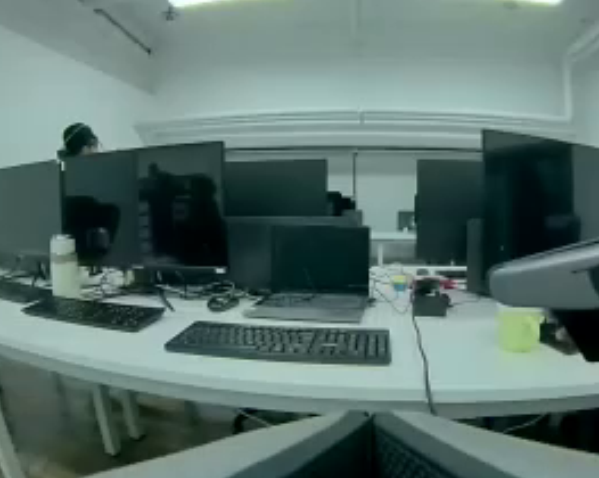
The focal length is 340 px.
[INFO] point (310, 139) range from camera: 391.1 centimeters
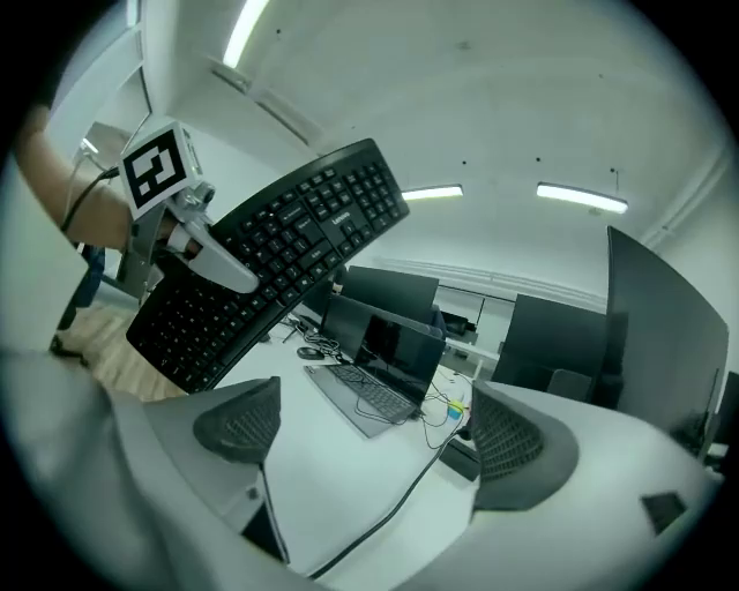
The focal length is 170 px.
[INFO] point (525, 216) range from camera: 234.2 centimeters
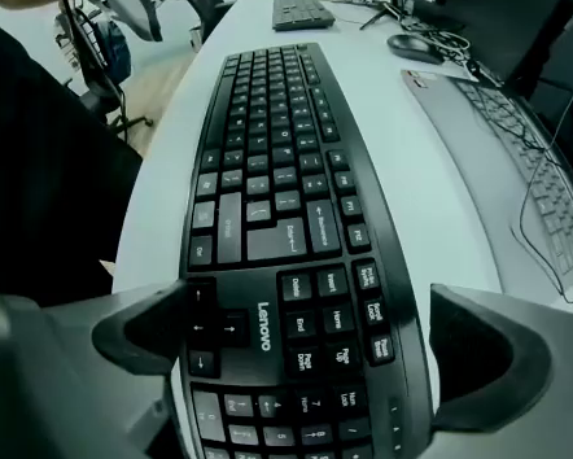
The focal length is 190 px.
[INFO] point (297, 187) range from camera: 13.2 centimeters
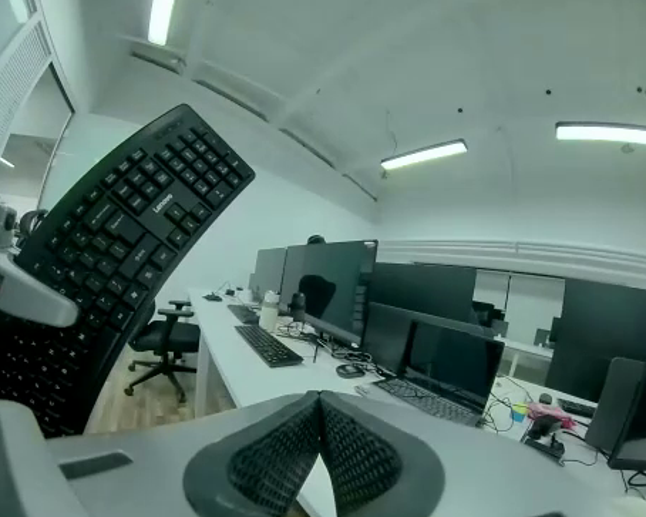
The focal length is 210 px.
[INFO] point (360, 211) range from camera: 447.8 centimeters
